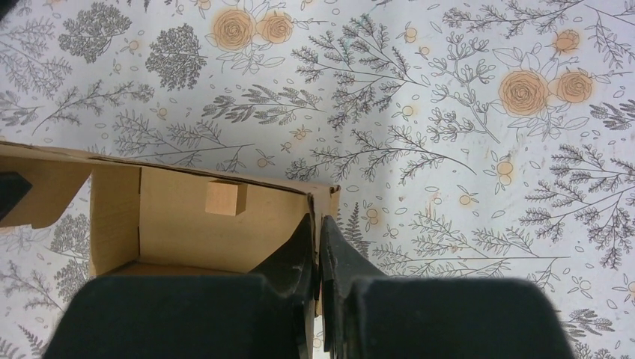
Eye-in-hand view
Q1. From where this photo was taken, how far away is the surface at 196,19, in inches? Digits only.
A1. 11.9

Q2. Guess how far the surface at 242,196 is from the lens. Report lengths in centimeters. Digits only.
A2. 26.5

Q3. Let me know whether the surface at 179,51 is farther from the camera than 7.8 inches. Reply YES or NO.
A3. YES

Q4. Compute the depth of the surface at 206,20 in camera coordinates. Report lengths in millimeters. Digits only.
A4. 301

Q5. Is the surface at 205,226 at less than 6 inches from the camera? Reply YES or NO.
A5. NO

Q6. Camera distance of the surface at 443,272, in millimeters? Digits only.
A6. 272

